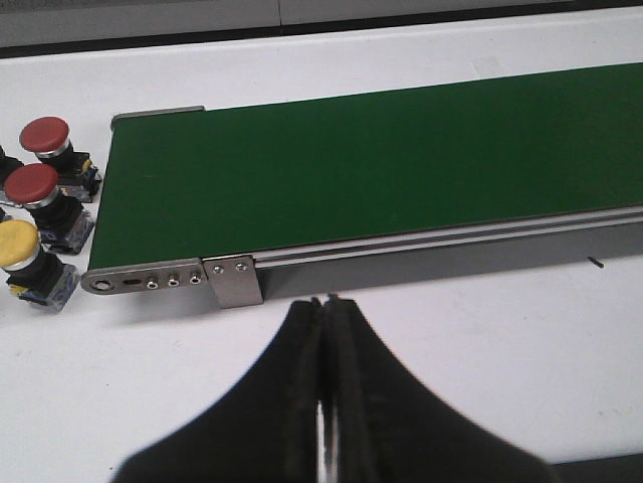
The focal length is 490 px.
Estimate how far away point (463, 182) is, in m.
0.37
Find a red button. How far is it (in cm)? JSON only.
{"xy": [43, 135], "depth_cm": 40.2}
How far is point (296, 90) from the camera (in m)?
0.54
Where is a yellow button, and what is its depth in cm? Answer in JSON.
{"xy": [18, 235], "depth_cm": 34.4}
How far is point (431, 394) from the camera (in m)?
0.08
